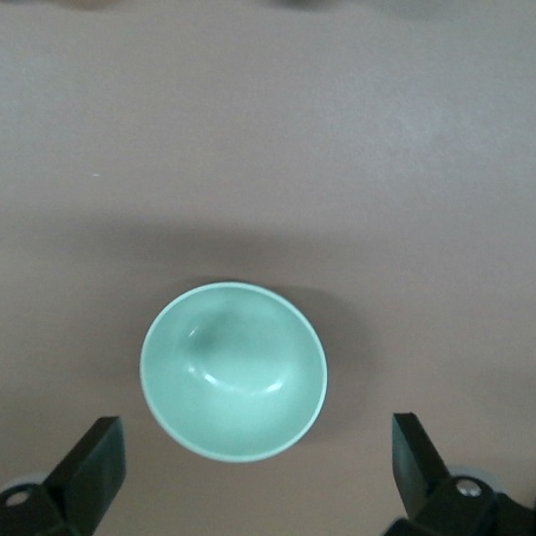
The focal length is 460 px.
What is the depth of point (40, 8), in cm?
34.7
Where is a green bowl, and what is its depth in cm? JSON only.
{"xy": [233, 361], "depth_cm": 37.6}
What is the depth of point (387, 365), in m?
0.368
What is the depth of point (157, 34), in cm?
34.3
